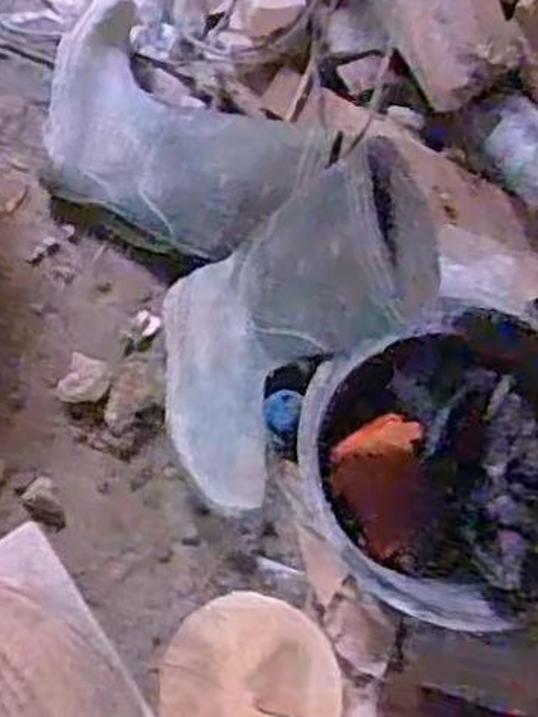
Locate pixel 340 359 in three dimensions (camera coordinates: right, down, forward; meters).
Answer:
(0.062, -0.003, 0.936)

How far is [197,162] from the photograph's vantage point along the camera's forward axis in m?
1.101

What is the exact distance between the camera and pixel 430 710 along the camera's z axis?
1028mm

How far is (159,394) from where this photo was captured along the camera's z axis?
108.2 centimetres

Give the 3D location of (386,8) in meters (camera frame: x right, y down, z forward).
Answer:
(0.126, -0.375, 1.056)

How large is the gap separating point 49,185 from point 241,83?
25.9cm

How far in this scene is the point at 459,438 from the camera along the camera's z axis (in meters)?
0.980

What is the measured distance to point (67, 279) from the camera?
3.745 ft

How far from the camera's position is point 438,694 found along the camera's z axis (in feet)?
3.361

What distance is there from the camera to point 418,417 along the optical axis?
0.986m

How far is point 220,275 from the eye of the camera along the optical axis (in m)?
1.049

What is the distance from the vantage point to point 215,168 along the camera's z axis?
3.582 feet

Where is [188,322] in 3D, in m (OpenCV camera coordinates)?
(-0.087, -0.040, 1.068)
